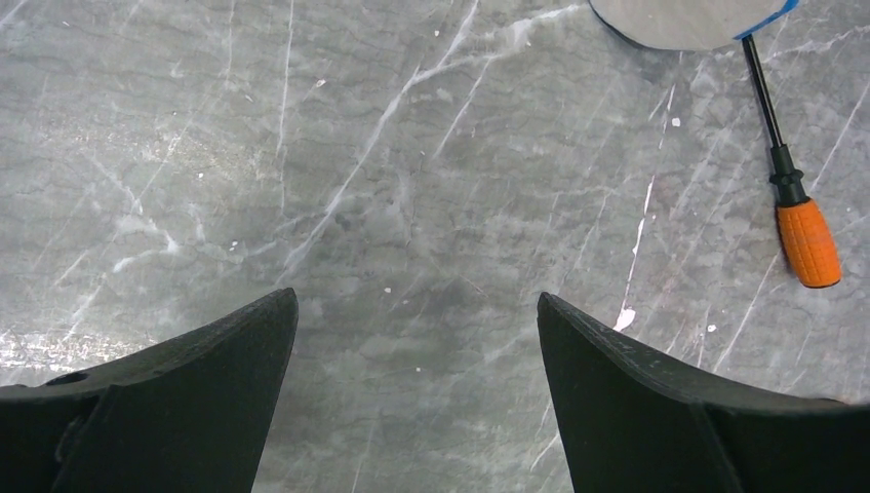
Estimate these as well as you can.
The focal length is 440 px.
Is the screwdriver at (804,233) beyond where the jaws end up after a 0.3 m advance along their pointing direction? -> no
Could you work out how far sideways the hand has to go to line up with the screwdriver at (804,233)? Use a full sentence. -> The lateral offset of the screwdriver at (804,233) from the gripper fingertips is 262 mm to the right.
